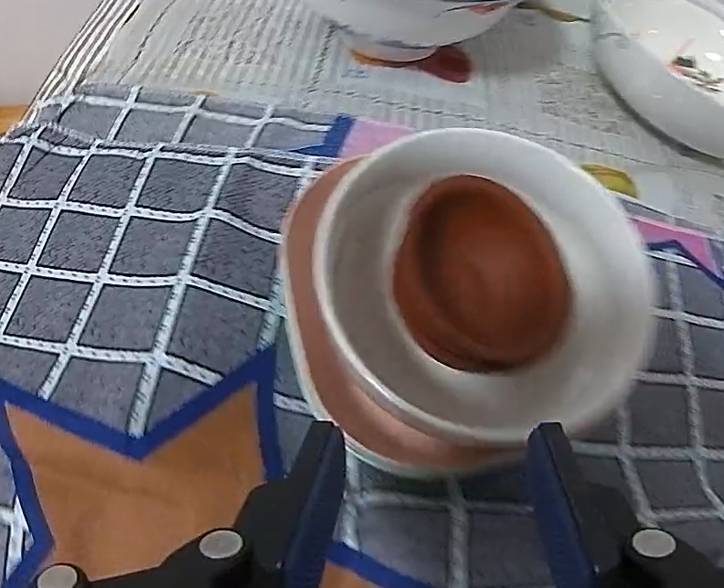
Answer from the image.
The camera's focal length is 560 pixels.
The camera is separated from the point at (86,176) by 10.6 in.
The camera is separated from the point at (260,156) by 11.2 in.
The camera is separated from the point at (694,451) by 9.2 in.
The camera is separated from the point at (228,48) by 13.5 in.
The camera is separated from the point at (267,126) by 11.8 in.
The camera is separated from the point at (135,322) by 8.7 in.
